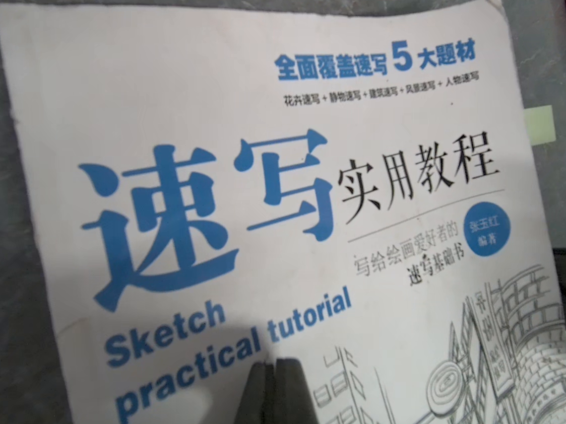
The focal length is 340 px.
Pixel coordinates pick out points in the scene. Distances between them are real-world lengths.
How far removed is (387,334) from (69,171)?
0.372 ft

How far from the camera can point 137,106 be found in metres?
0.095

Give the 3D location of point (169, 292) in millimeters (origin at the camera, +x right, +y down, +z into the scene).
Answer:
(-32, 21, 94)

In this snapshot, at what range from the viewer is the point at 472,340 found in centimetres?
14.5

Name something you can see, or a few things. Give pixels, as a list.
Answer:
- green sticky note (541, 124)

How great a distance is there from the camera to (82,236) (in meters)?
0.088

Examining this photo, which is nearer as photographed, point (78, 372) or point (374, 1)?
point (78, 372)

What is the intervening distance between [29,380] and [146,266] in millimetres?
37

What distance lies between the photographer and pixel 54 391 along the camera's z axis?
0.086m

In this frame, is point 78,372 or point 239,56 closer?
point 78,372

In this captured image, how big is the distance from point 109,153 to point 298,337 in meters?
0.076

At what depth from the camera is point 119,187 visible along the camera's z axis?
0.300 ft

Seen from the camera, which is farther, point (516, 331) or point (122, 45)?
point (516, 331)

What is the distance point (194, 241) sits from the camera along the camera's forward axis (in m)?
0.098

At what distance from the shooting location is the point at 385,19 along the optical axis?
5.90 inches

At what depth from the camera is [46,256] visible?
86mm

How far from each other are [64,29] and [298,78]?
0.075m

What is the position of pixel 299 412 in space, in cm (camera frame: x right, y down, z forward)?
(0.3, 4.1, 7.7)
